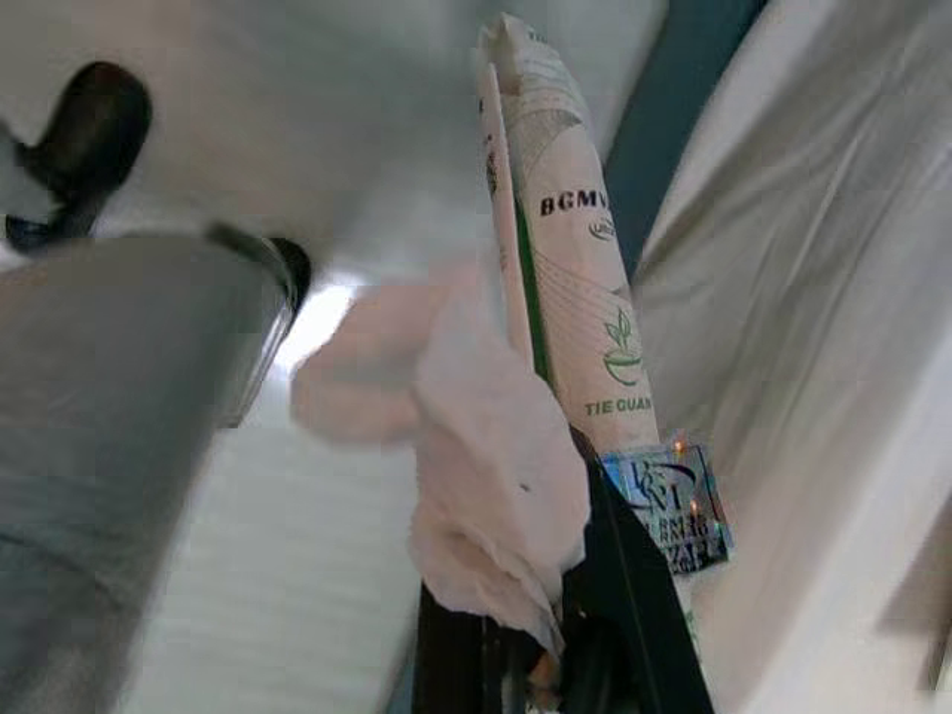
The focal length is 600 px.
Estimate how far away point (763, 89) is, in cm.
37.8
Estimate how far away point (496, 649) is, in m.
0.065
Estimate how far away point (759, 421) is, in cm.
29.4
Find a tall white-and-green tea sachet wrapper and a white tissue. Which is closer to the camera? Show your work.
Tall white-and-green tea sachet wrapper: pixel (570, 316), depth ≈ 12.6 cm
White tissue: pixel (497, 439), depth ≈ 6.9 cm
Comparison: 6.9 < 12.6
Closer: white tissue
